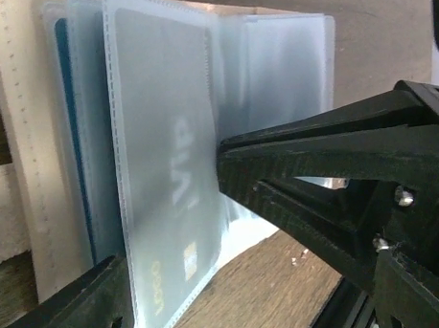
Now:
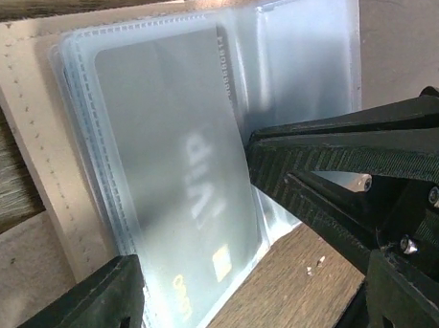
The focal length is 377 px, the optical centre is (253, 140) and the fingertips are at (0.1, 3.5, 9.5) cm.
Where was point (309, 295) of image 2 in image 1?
[294, 284]
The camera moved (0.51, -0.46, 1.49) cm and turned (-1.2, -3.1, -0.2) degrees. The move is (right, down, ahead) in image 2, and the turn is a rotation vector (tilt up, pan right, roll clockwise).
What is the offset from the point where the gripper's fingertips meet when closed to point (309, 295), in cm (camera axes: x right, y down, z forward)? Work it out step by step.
Same point in image 1: (294, 284)
Lens distortion: small
Without the rotation = (294, 284) rotated by (1.2, 3.1, 0.2) degrees = (314, 276)
Shift in y = 276 - 295 = -19 px
Pixels from centre = 276 - 140 = 136 px
Depth = (focal length * move down - pixels from centre * move ahead) / shift = (377 * (-0.46) - 136 * 1.49) / (-19) = (-173.42 - 202.64) / (-19) = -376.06 / (-19) = 19.8 cm
Right of the camera: about 3.0 cm
Down from the camera: about 8.3 cm
Offset = (right, down, depth) - fingertips = (3.0, 8.3, 19.8) - (0.1, 3.5, 9.5) = (2.9, 4.8, 10.3) cm
Would the fingertips close on that exact spot? no
